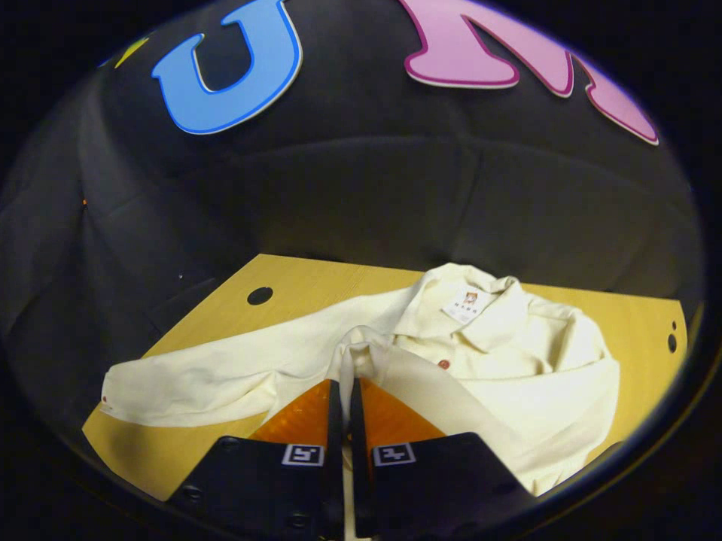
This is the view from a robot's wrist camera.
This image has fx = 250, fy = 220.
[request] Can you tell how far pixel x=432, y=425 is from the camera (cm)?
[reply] 7.9cm
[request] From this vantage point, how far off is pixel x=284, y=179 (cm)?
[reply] 33.1cm
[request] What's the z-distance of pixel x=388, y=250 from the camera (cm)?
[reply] 38.9cm
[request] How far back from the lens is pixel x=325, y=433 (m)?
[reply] 0.075m
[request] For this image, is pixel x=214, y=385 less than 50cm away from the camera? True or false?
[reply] true
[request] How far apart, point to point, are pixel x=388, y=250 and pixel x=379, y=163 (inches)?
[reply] 6.5in
